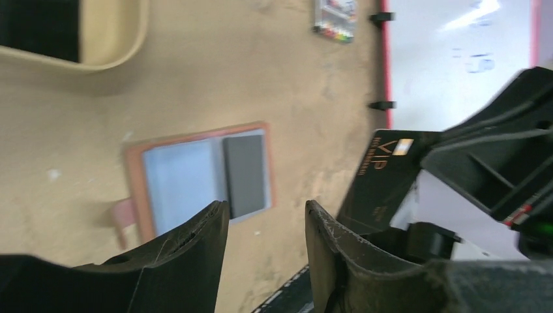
deeper object, the point at (428, 118) vs the point at (24, 109): the point at (428, 118)
depth at the point at (517, 141): 0.174 meters
depth at the point at (338, 167): 0.464 meters
